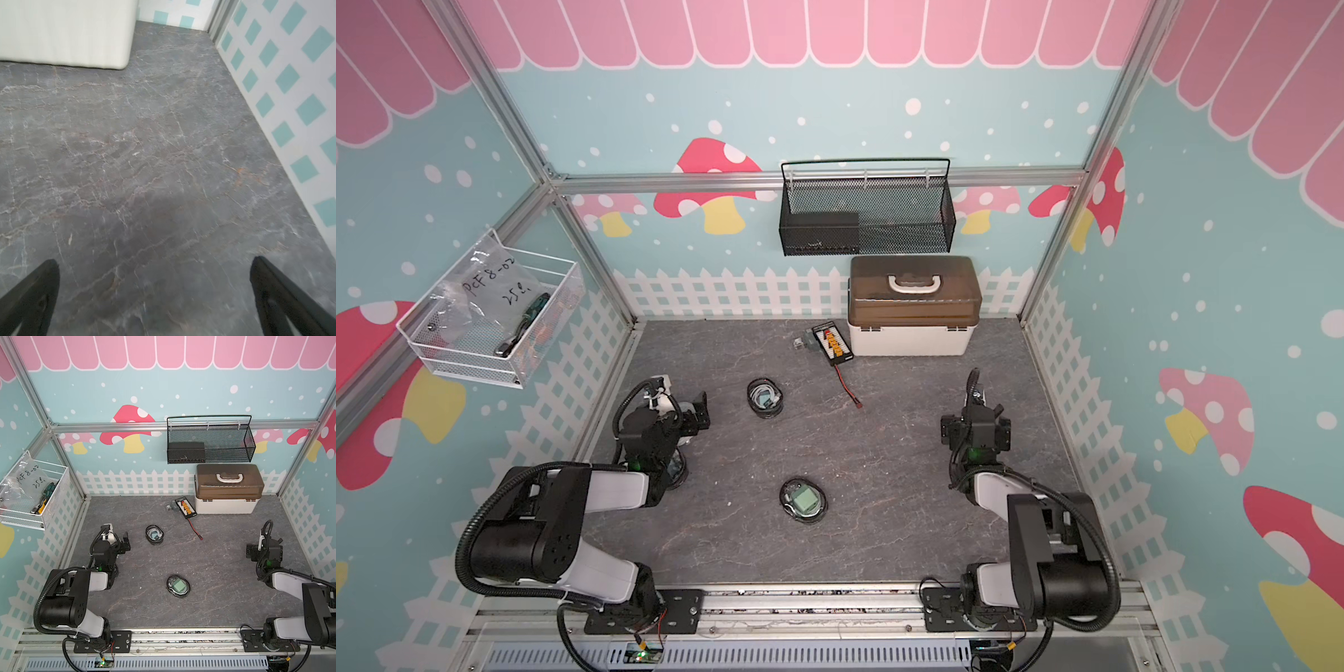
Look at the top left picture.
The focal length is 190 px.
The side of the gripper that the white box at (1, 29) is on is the left.
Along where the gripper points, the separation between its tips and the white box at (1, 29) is 0.170 m.
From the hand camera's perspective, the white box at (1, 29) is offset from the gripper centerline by 0.117 m up.
